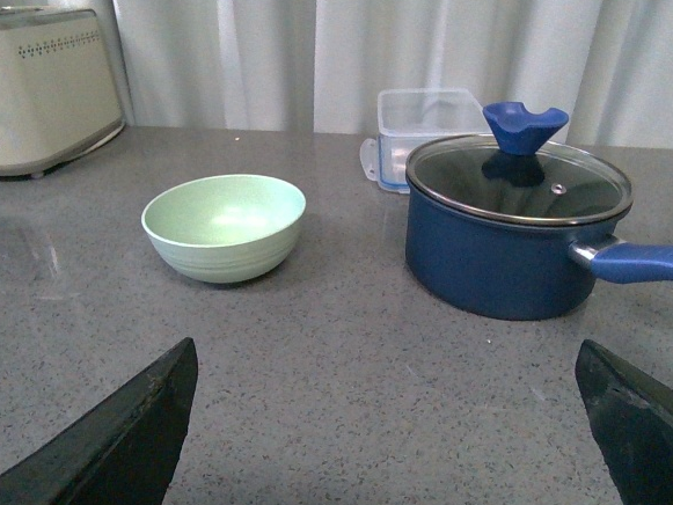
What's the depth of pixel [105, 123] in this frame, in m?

0.703 m

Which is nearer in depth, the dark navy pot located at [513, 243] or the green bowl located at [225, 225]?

the dark navy pot

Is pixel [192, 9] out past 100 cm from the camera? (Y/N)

N

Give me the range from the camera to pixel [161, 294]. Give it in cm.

37.8 cm

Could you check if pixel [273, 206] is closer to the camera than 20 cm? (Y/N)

N

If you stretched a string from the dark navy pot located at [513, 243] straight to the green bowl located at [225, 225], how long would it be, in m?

0.264 m

